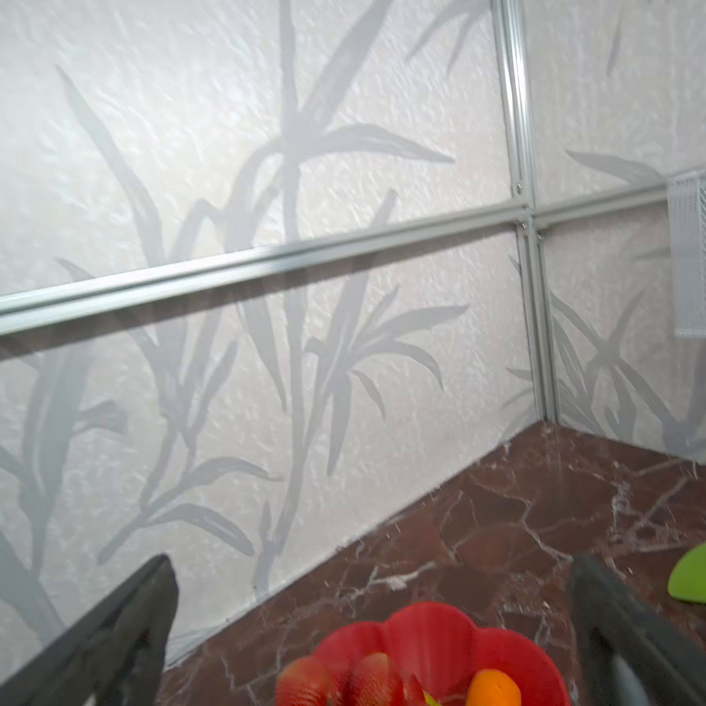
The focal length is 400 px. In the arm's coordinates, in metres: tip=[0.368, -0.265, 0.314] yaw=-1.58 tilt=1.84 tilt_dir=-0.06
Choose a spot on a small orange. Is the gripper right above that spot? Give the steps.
Small orange: at (485, 682)
Going straight down, the gripper lands: below the picture
Error right in the picture ≈ 0.047 m
Error up in the picture ≈ 0.170 m
Picture right, in the arm's axes = (cos(yaw), sin(yaw)) = (cos(-1.58), sin(-1.58)) = (-0.009, -1.000)
Picture up, in the arm's axes = (-sin(yaw), cos(yaw)) = (1.000, -0.009)
Move = error right × picture right + error up × picture up = 0.047 × (-0.009, -1.000) + 0.170 × (1.000, -0.009) = (0.170, -0.049) m
New position = tip + move = (0.368, -0.265) + (0.170, -0.049) = (0.538, -0.314) m
Distance to move = √(0.170² + (-0.049)²) = 0.177 m
Lined up (within 0.02 m)? 0.177 ≥ 0.02, so no
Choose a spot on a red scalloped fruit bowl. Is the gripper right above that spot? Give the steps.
Red scalloped fruit bowl: at (433, 643)
Going straight down, the gripper lands: below the picture
Error right in the picture ≈ 0.014 m
Error up in the picture ≈ 0.227 m
Picture right, in the arm's axes = (cos(yaw), sin(yaw)) = (cos(-1.58), sin(-1.58)) = (-0.009, -1.000)
Picture up, in the arm's axes = (-sin(yaw), cos(yaw)) = (1.000, -0.009)
Move = error right × picture right + error up × picture up = 0.014 × (-0.009, -1.000) + 0.227 × (1.000, -0.009) = (0.227, -0.016) m
New position = tip + move = (0.368, -0.265) + (0.227, -0.016) = (0.595, -0.281) m
Distance to move = √(0.227² + (-0.016)²) = 0.228 m
Lined up (within 0.02 m)? 0.228 ≥ 0.02, so no
